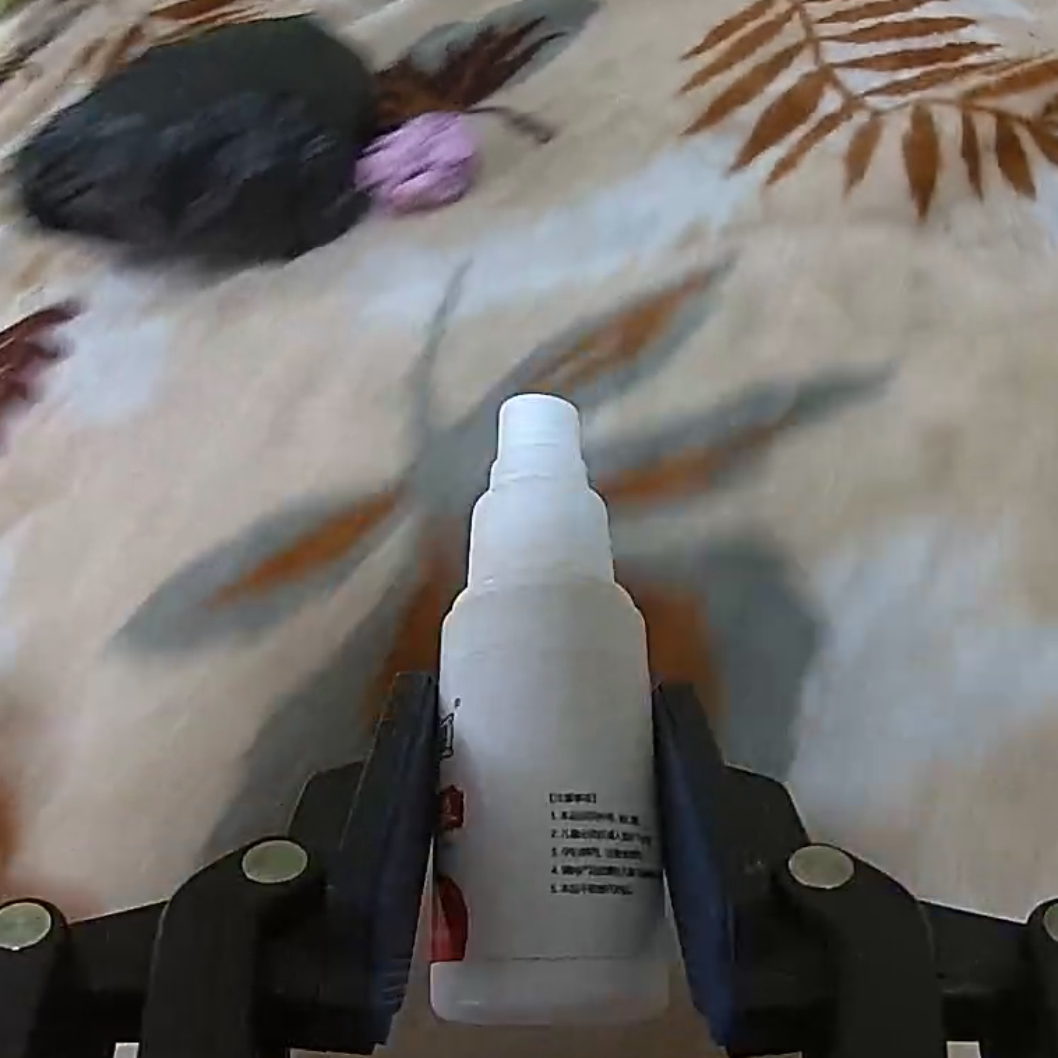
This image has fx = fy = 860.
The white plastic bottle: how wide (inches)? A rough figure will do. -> 1
